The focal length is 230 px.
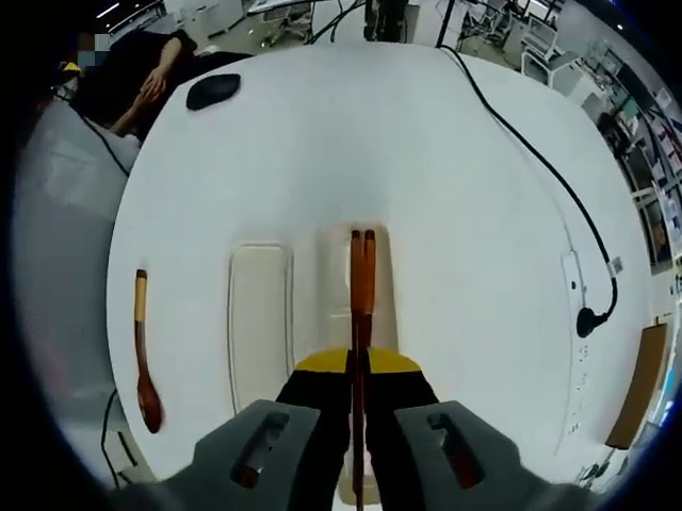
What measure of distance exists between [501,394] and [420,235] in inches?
6.61

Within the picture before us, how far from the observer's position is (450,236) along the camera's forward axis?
0.18m

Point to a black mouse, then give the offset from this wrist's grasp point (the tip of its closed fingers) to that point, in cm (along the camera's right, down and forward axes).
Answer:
(213, 89), offset (-21.6, -29.0, 9.5)

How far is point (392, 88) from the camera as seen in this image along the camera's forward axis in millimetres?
241

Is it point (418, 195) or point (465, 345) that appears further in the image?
point (418, 195)

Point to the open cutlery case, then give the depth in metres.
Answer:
(335, 279), 0.167 metres

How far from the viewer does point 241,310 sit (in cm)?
15.9

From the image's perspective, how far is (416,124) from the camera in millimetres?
220

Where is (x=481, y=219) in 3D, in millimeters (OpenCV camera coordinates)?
(120, -27, 186)

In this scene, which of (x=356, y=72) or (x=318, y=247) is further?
(x=356, y=72)

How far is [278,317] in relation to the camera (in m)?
0.16

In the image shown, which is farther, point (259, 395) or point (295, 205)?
point (295, 205)

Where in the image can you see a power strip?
(579,367)

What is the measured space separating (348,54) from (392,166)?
26.3 cm

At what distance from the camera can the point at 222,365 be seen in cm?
14.5

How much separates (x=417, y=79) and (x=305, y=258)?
0.30 metres

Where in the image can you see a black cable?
[547,165]

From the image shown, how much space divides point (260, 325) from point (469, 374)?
0.17 metres

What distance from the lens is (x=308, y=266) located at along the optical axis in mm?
170

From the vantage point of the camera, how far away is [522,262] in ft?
0.57

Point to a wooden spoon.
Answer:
(144, 357)

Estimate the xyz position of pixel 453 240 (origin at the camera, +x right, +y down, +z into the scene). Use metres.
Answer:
(0.086, -0.008, 0.179)
